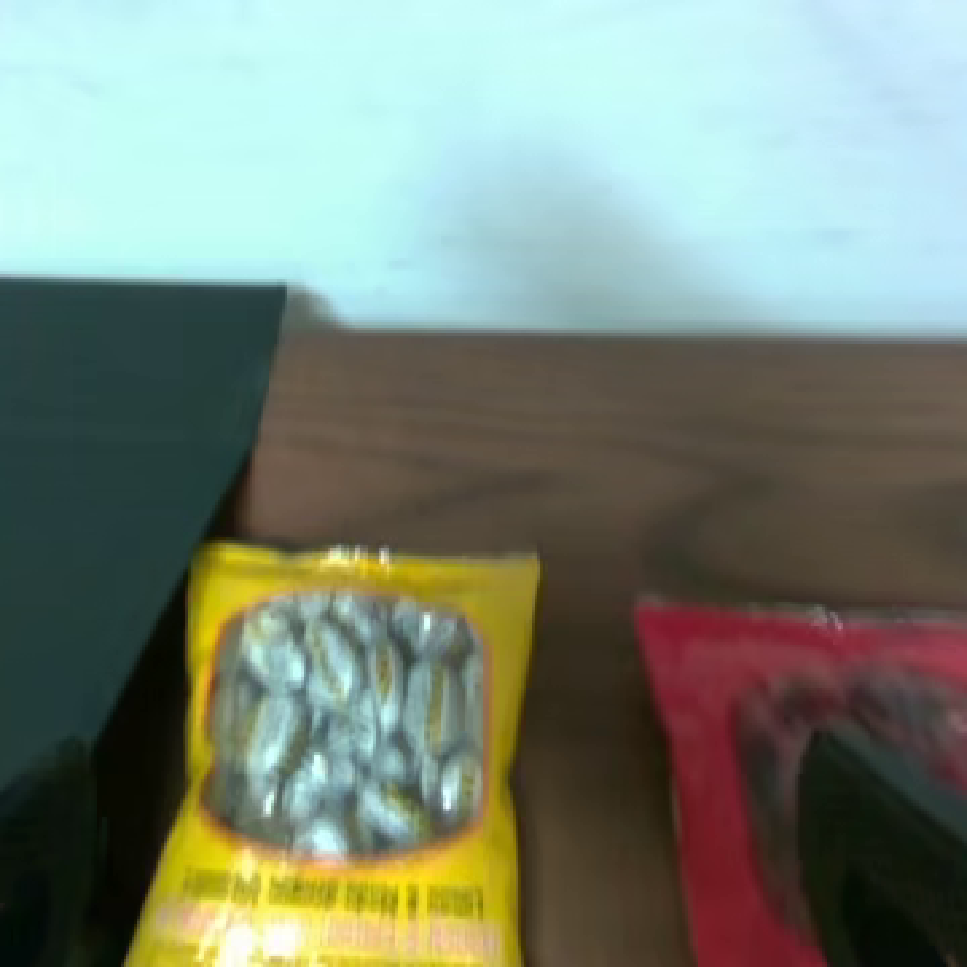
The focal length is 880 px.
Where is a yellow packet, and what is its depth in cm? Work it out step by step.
Pixel: (342, 844)
Endpoints: (188, 754), (507, 770)
Size in pixels = √((507 - 188)² + (770 - 754)²) = 319 px
True size ≈ 8.8 cm
Distance = focal length × true size / size in pixels = 880 × 8.8 / 319 = 24.3 cm
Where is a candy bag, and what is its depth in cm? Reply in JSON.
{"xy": [758, 672], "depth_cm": 24.4}
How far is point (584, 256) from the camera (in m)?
0.354
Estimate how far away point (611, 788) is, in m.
0.255
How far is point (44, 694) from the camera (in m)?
0.217
